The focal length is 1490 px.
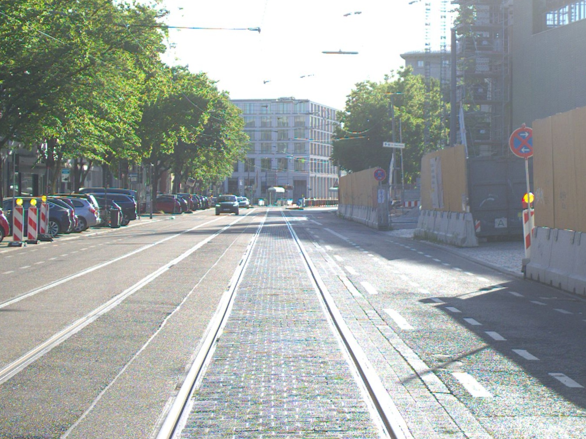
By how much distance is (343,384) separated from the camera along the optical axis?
12.0 metres

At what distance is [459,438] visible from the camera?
9351 mm

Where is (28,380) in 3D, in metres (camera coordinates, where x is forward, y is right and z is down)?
(12.04, -2.13, 1.29)

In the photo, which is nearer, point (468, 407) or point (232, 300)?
point (468, 407)

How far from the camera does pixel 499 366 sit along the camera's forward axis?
529 inches

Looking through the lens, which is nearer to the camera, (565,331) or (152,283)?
(565,331)

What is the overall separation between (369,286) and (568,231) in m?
4.07

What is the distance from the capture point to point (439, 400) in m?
11.1

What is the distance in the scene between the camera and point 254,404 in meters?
10.7

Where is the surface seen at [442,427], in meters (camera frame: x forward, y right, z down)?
(9.79, 0.98, 1.36)

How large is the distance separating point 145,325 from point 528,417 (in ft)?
25.4

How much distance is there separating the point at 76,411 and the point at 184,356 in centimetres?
385

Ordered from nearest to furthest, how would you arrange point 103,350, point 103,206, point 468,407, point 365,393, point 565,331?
point 468,407 → point 365,393 → point 103,350 → point 565,331 → point 103,206

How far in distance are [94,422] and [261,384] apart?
2285 mm

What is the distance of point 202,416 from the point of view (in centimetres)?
1029

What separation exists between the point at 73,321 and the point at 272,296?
5.26 meters

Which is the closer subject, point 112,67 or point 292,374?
point 292,374

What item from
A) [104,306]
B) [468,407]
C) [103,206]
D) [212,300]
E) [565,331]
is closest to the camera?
[468,407]

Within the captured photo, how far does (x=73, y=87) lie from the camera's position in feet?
177

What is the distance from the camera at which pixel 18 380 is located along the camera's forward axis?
39.5 ft

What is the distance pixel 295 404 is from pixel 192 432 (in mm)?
1335

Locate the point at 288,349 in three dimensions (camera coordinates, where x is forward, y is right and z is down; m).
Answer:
(14.68, -0.04, 1.27)

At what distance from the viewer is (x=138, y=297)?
21.7 m
